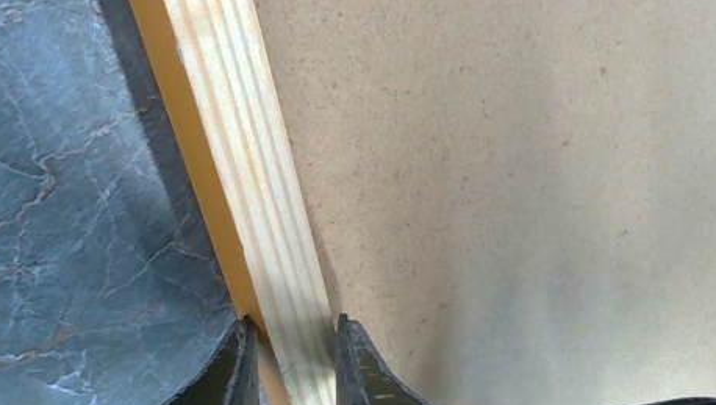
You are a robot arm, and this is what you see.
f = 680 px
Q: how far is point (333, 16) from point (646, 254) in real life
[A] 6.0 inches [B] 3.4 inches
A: A
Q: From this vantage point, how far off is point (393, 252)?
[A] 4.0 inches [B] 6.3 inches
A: B
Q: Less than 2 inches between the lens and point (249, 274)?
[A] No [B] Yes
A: A
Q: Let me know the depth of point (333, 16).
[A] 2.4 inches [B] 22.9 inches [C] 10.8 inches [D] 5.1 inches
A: D
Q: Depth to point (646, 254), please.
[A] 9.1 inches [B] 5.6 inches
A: A
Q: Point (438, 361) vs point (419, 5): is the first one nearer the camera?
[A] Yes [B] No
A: B
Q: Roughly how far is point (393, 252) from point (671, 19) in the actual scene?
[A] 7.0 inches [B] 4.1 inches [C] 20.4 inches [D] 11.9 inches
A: B
